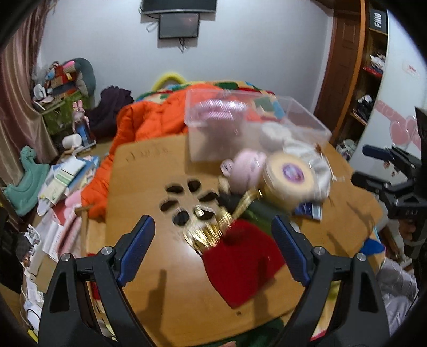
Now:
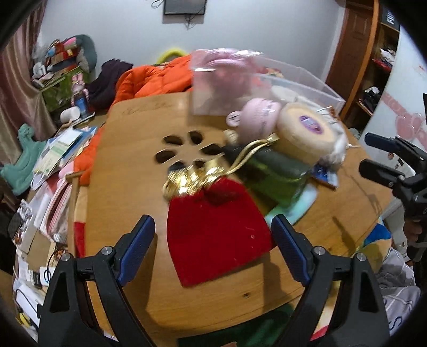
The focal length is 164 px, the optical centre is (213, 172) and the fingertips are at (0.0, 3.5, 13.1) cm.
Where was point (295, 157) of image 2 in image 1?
[277, 206]
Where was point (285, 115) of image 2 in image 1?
[269, 168]
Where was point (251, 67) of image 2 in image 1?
[241, 118]
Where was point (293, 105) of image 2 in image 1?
[278, 156]
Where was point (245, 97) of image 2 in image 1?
[237, 142]
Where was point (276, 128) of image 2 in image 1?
[262, 181]
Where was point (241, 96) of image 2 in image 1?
[233, 142]
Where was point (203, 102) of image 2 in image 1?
[199, 148]
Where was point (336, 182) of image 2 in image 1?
[320, 215]
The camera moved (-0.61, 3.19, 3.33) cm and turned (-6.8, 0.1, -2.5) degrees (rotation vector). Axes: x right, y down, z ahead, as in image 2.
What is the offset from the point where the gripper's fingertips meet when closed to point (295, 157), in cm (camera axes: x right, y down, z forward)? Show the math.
Match in image 1: (277, 206)
Lens distortion: too large to triangulate
Depth by eye ≈ 13.6 cm
Right of the camera ≈ 7.4 cm
Down from the camera ≈ -1.4 cm
Offset = (right, down, depth) − fingertips = (7.4, -1.4, 13.6) − (0.0, 3.5, 13.1) = (7.4, -4.9, 0.5) cm
Would the fingertips close on that exact spot? no
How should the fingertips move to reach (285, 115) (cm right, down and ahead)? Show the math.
Match in image 1: (269, 168)
Lens distortion: too large to triangulate
Depth by eye ≈ 13.9 cm
Right of the camera ≈ 6.8 cm
Down from the camera ≈ -5.5 cm
Offset = (right, down, depth) − fingertips = (6.8, -5.5, 13.9) − (0.0, 3.5, 13.1) = (6.8, -9.0, 0.8) cm
Would the fingertips close on that exact spot? no
